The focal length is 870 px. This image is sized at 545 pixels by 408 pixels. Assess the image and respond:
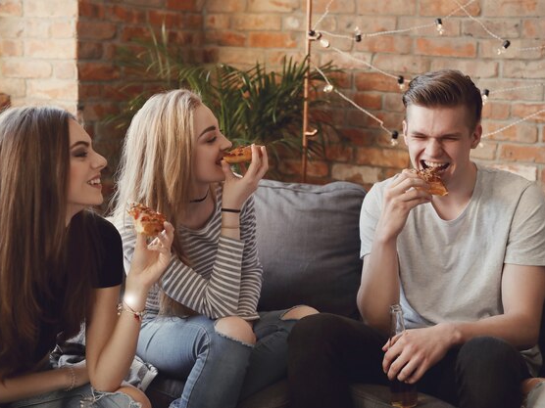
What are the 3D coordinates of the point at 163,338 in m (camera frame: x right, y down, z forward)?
(-0.29, 0.36, 2.29)

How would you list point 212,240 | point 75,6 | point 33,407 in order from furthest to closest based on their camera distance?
1. point 75,6
2. point 212,240
3. point 33,407

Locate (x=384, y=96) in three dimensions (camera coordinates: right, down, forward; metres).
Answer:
(0.48, -0.46, 3.66)

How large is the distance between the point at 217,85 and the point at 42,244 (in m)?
2.15

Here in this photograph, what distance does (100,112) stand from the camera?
143 inches

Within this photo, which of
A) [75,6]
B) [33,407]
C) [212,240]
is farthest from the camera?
[75,6]

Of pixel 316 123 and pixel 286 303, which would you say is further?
pixel 316 123

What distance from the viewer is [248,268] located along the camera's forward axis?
2.49 meters

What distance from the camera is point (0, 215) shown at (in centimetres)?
192

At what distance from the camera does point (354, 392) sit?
2.17 m

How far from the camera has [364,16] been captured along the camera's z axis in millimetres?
3670

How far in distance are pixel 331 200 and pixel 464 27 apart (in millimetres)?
1161

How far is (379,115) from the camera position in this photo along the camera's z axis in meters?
3.69

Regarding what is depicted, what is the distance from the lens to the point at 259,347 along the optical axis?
2336 millimetres

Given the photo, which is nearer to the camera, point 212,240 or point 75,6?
point 212,240

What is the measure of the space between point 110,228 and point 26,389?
1.41ft

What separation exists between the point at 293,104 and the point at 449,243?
58.0 inches

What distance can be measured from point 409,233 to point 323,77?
1.43 m

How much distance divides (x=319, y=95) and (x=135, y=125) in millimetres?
1537

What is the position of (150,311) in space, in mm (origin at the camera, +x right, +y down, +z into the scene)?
(-346, 306, 2453)

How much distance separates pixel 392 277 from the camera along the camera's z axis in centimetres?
229

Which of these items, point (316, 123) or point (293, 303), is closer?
point (293, 303)

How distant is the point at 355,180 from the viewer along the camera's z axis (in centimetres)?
380
